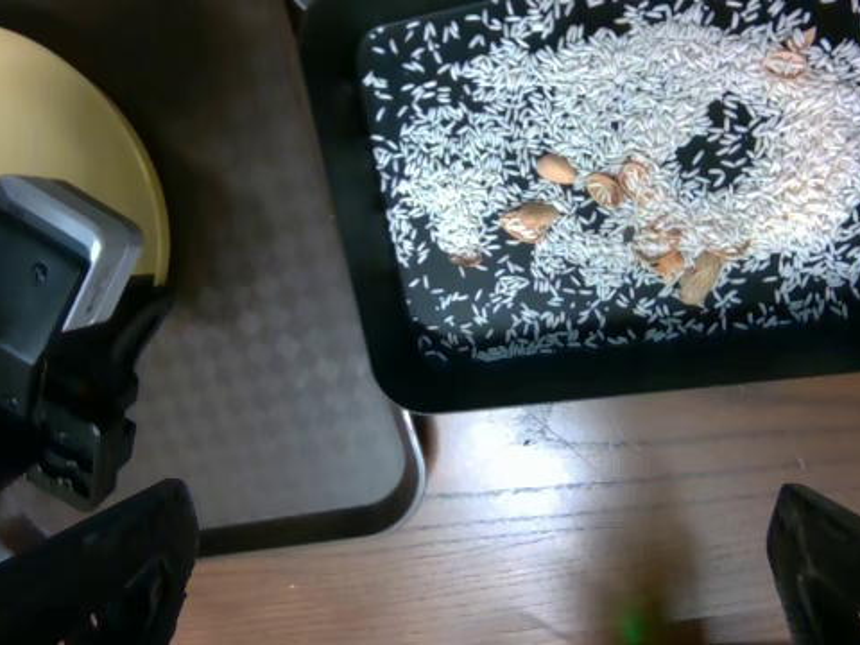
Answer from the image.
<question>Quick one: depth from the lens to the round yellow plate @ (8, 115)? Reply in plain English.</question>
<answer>Its depth is about 30 cm.</answer>
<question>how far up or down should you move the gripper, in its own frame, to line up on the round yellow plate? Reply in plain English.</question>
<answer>4 cm up in the wrist view.</answer>
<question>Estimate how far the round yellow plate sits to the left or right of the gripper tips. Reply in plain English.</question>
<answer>25 cm to the left, approximately.</answer>
